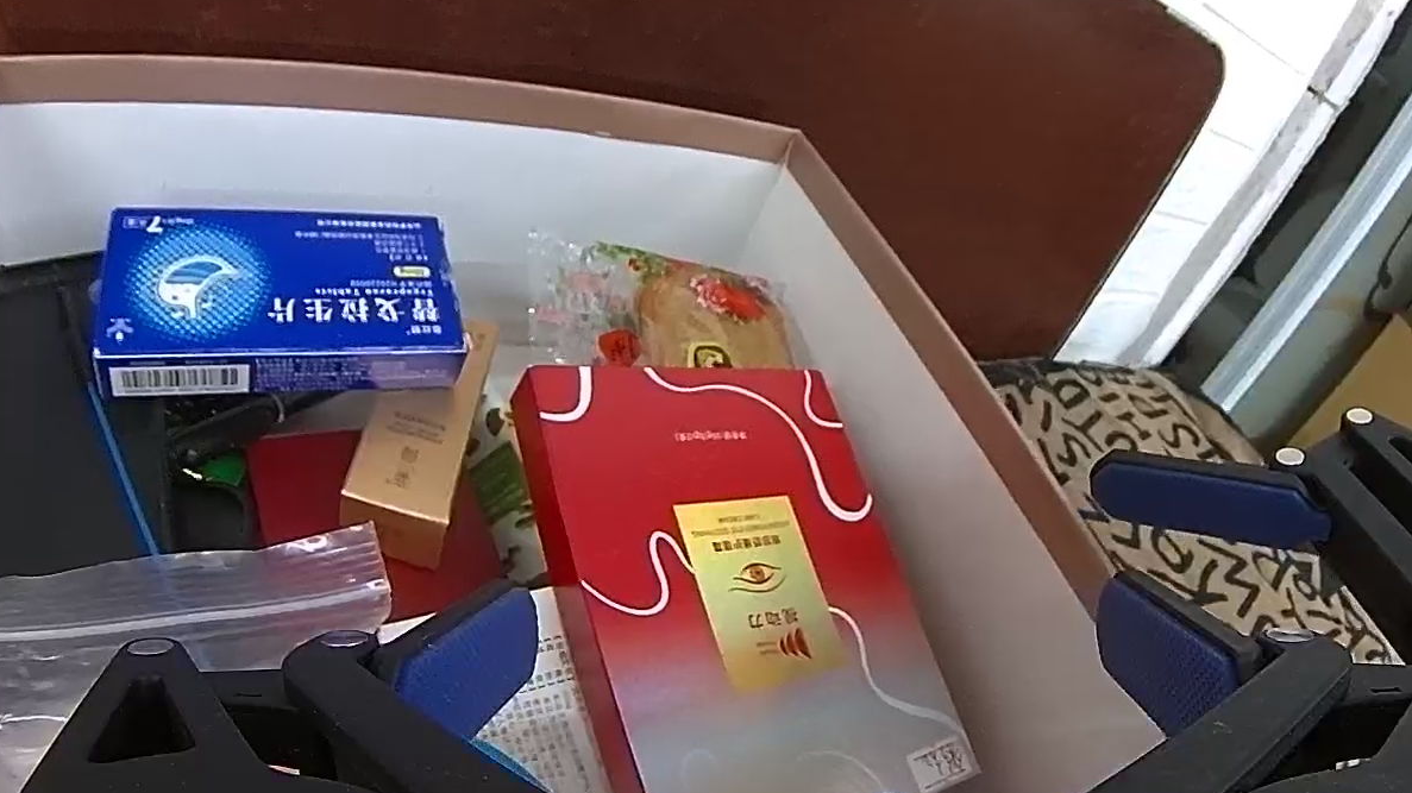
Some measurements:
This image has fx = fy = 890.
Q: Name the smaller of the two real objects: the blue medicine carton at <281, 303> or the gold label. Format: JSON
A: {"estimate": "gold label"}
Q: Where is the blue medicine carton at <281, 303> relative to the gold label in the image, left or right? Format: JSON
A: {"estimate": "left"}
Q: quick one: in the image, would the small gold carton at <418, 458> go down or up to get to the wrapped pastry? Format: JSON
A: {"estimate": "up"}
